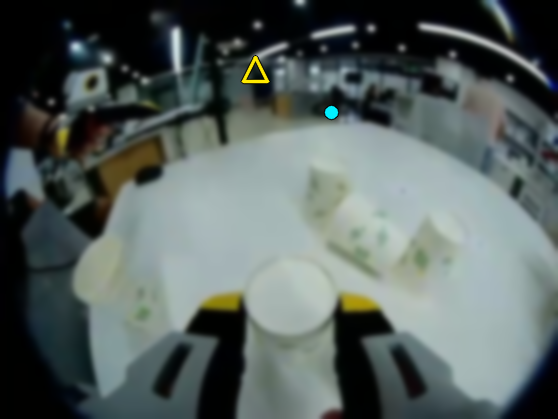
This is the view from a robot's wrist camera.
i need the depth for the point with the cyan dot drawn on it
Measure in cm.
The depth is 447 cm.
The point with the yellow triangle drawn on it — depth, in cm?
That's 437 cm.
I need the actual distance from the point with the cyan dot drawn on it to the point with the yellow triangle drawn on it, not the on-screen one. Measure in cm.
They're about 276 cm apart.
